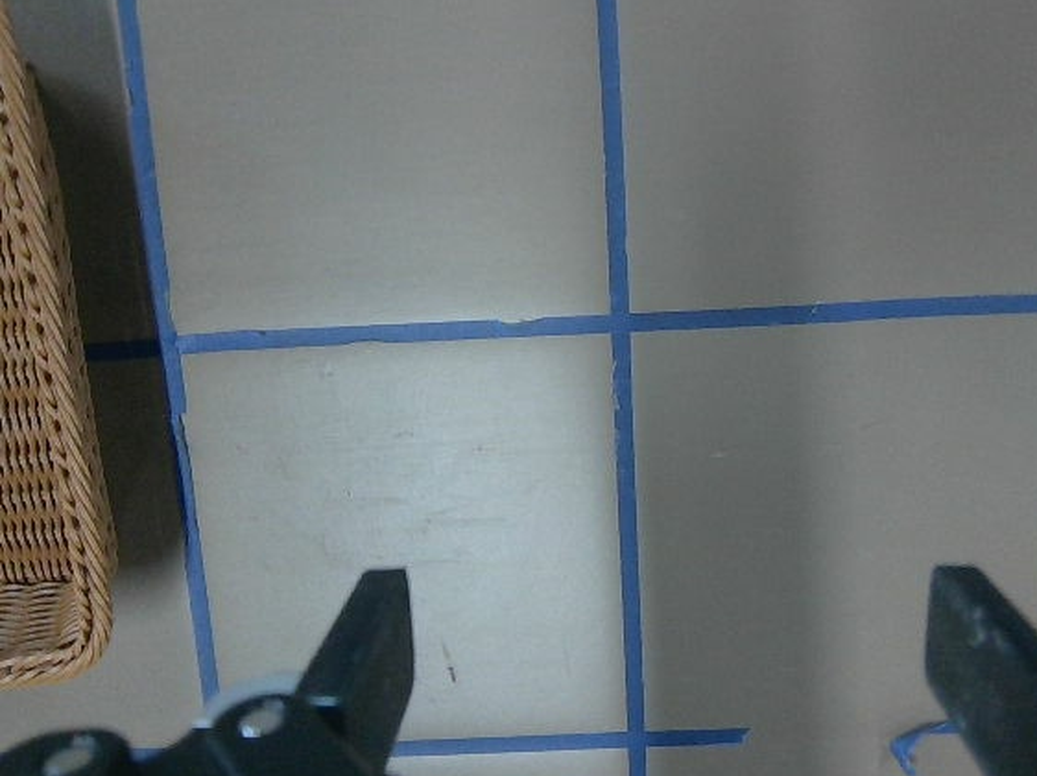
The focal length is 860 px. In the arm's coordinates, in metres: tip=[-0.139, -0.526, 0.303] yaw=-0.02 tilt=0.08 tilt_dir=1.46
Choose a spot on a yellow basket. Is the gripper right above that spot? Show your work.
Yellow basket: at (39, 612)
Where the gripper would land: (637, 381)
Error right in the image ≈ -0.304 m
Error up in the image ≈ -0.111 m
Image right, in the arm's axes = (cos(yaw), sin(yaw)) = (cos(-0.02), sin(-0.02)) = (1.000, -0.020)
Image up, in the arm's axes = (-sin(yaw), cos(yaw)) = (0.020, 1.000)
Move = error right × image right + error up × image up = -0.304 × (1.000, -0.020) + (-0.111) × (0.020, 1.000) = (-0.306, -0.105) m
New position = tip + move = (-0.139, -0.526) + (-0.306, -0.105) = (-0.445, -0.631) m
Distance to move = √((-0.306)² + (-0.105)²) = 0.324 m
Lined up (within 0.02 m)? 0.324 ≥ 0.02, so no
